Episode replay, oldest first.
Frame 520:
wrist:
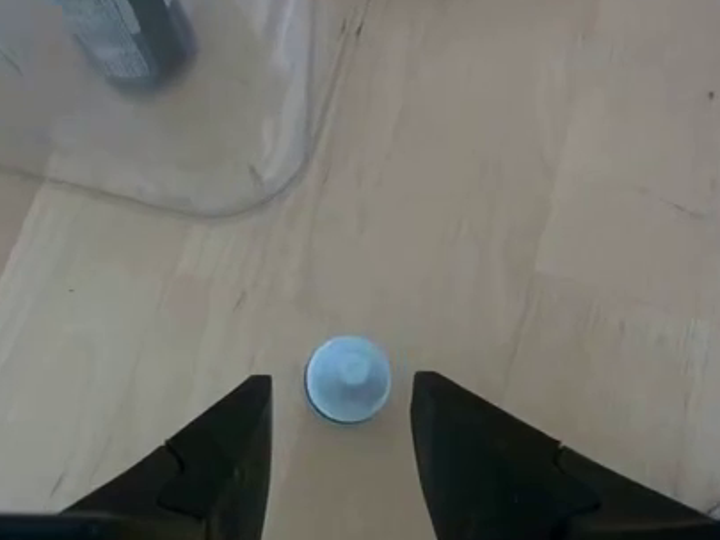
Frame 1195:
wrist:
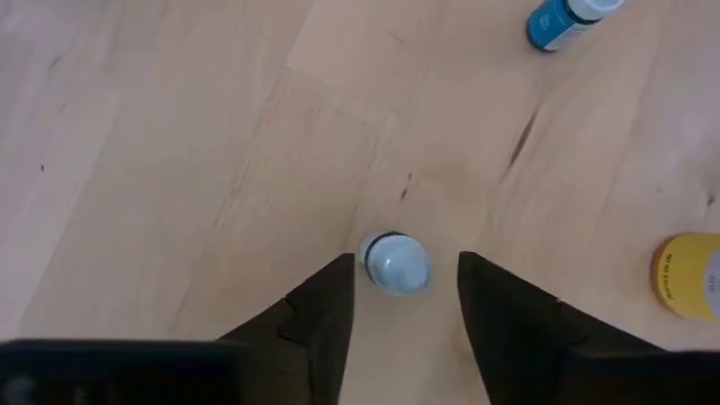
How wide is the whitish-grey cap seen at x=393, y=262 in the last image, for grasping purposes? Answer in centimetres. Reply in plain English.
The real width of the whitish-grey cap seen at x=393, y=262 in the last image is roughly 2 cm.
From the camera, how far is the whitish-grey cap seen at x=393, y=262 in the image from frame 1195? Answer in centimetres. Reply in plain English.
In camera coordinates, the whitish-grey cap seen at x=393, y=262 in the image from frame 1195 has a depth of 12 cm.
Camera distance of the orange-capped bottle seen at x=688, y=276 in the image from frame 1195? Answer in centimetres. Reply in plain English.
The orange-capped bottle seen at x=688, y=276 in the image from frame 1195 has a depth from the camera of 14 cm.
